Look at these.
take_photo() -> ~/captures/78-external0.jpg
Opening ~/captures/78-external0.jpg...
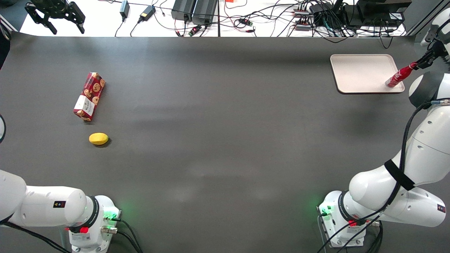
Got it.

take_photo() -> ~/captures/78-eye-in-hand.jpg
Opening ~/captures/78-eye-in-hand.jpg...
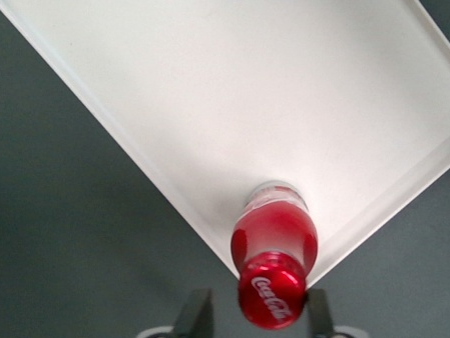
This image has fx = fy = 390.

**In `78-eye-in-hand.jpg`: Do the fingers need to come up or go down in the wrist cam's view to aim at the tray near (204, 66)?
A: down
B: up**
B

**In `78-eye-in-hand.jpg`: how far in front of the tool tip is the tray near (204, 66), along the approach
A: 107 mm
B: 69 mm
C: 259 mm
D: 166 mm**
D

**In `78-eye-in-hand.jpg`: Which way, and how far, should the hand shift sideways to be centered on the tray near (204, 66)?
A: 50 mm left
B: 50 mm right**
A

